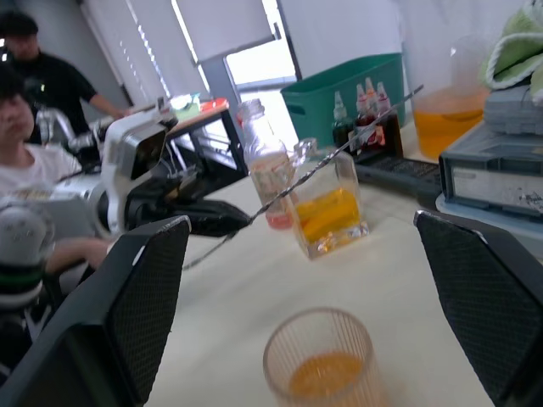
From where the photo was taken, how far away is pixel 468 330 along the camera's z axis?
77 millimetres

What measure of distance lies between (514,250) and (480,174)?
1.082 feet

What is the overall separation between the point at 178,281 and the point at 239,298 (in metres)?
0.334

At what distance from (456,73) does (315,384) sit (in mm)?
458

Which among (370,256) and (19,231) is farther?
(370,256)

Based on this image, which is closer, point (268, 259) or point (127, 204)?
point (127, 204)

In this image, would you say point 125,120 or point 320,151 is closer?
point 125,120

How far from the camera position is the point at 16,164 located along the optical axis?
3.378ft

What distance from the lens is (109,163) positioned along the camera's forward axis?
0.260 meters

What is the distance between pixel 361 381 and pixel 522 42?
0.363 metres

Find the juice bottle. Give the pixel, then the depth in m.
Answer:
(263, 161), 0.475 m

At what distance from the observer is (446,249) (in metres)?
0.085

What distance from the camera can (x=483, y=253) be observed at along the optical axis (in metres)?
0.070

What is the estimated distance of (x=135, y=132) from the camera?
0.255 m

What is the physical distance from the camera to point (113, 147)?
0.831 ft

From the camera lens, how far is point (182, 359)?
13.63 inches

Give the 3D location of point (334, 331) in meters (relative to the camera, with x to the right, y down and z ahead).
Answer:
(0.044, 0.091, 0.232)

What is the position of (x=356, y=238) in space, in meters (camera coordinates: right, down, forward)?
(0.113, 0.050, 0.444)
